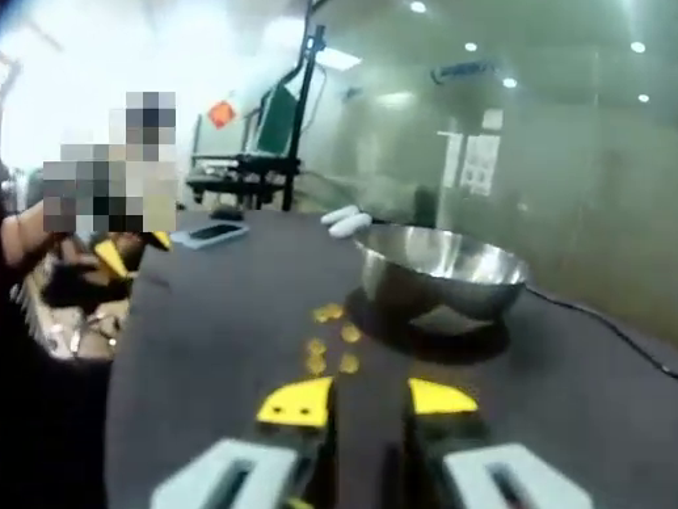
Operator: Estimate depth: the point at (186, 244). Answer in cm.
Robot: 42.3 centimetres
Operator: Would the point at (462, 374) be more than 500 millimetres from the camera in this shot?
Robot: Nope
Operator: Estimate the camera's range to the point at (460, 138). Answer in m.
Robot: 0.658 metres
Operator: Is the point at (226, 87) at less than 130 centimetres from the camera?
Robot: Nope
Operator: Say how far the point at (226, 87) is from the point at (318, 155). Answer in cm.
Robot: 241.4 centimetres
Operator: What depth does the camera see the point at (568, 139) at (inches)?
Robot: 15.5 inches
